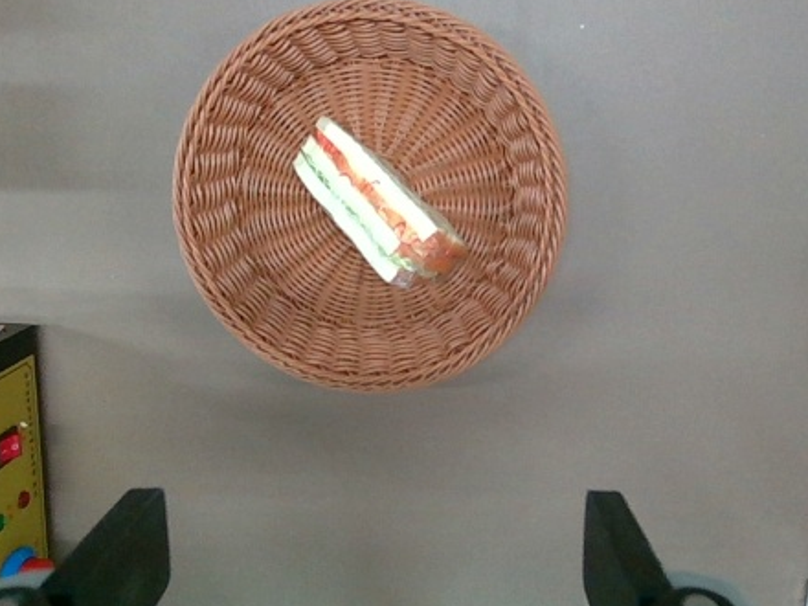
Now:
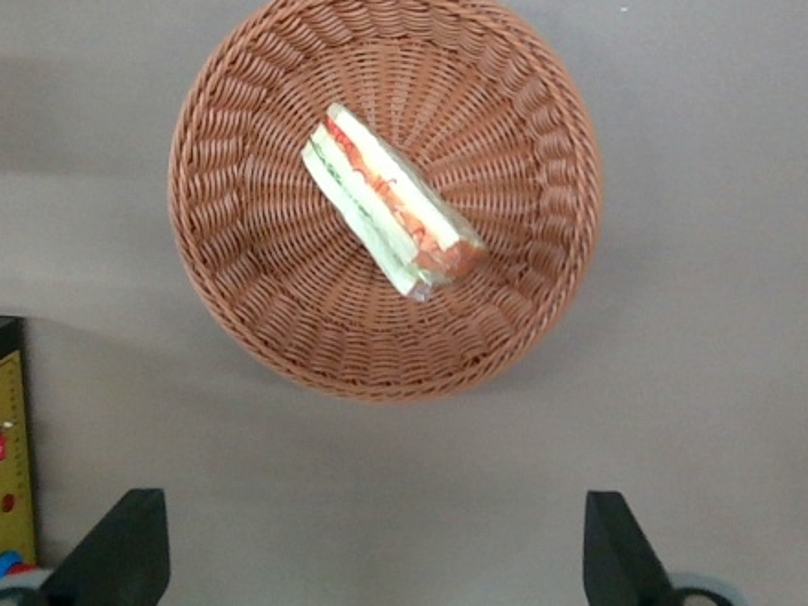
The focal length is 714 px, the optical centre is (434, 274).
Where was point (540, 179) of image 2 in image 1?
[512, 181]
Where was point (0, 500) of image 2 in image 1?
[17, 496]
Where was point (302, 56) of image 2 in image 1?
[292, 75]
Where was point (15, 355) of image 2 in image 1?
[30, 359]
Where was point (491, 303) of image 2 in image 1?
[471, 298]
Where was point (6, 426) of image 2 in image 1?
[22, 426]
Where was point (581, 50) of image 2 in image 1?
[545, 64]
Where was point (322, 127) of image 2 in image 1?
[311, 139]
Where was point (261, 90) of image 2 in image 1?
[256, 108]
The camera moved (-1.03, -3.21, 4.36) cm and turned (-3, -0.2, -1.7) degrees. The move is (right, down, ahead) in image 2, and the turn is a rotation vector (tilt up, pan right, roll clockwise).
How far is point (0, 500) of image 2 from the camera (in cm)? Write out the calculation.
In image 1: (17, 496)
Lens distortion: small
Without the rotation = (17, 496) rotated by (3, 0.2, 1.7) degrees = (20, 443)
Disparity in y = 443 - 500 = -57 px
Pixels from centre = 443 - 274 = 169 px
Depth = (focal length * move down - pixels from centre * move ahead) / disparity = (714 * (-3.21) - 169 * 4.36) / (-57) = (-2291.94 - 736.84) / (-57) = -3028.78 / (-57) = 53.1 cm
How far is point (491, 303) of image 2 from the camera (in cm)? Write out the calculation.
In image 1: (471, 298)
Lens distortion: small
Without the rotation = (471, 298) rotated by (3, 0.2, 1.7) degrees = (473, 262)
Disparity in y = 262 - 303 = -41 px
Pixels from centre = 262 - 274 = -12 px
Depth = (focal length * move down - pixels from centre * move ahead) / disparity = (714 * (-3.21) - (-12) * 4.36) / (-41) = (-2291.94 - (-52.32)) / (-41) = -2239.62 / (-41) = 54.6 cm
